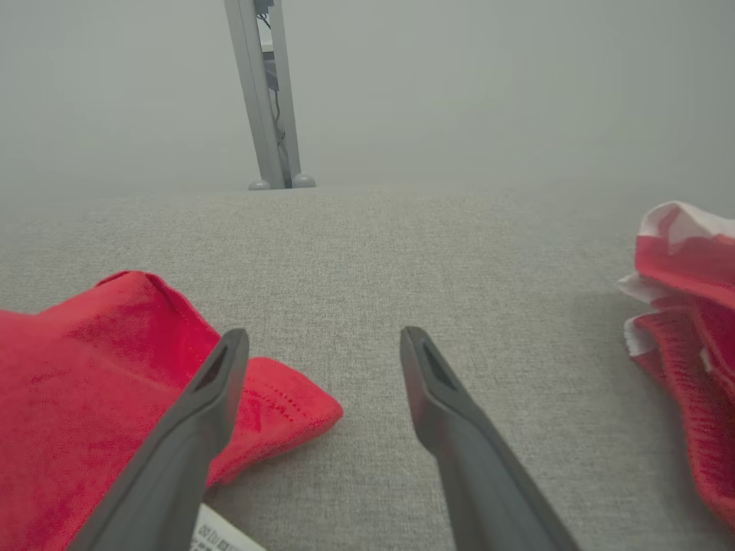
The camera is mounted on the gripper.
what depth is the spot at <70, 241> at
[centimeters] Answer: 26.0
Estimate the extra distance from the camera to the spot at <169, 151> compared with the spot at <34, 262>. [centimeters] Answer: 35.6
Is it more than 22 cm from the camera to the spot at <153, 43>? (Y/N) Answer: Y
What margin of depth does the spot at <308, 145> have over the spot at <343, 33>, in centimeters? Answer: 9.5
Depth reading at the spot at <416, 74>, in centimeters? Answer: 56.4
